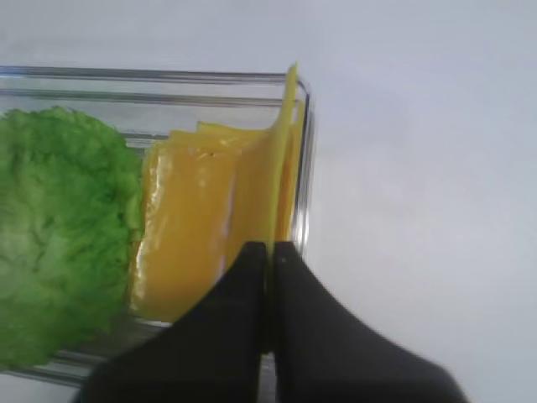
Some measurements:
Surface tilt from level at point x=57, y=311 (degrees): 38
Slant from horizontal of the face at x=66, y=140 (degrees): 5
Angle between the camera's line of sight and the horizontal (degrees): 76
